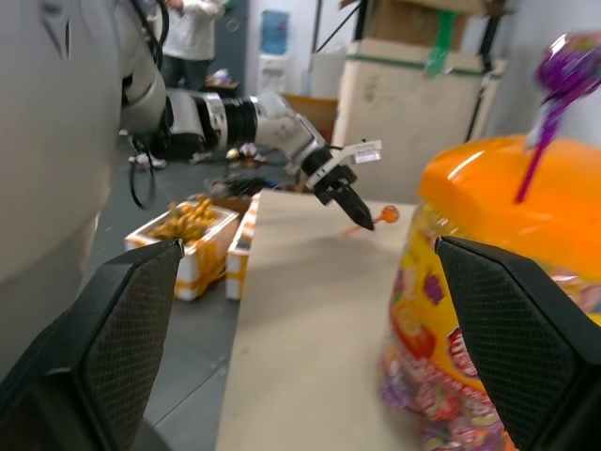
Between point [239, 393] and point [314, 171], the one that comes first in depth is point [239, 393].
In this photo, of point [575, 265] and point [31, 429], the one closer to the camera is point [31, 429].
Point [575, 265] and point [463, 18] sit about 85.6 cm from each other.
The distance separating point [31, 429] and point [239, 333] is roughly 31.6 cm.
Point [463, 18] sits 83.0 cm from the camera.
Judging by eye, point [239, 333] is 36.5 cm from the camera.
The z-distance from the camera to point [551, 250] is 17.4 cm.
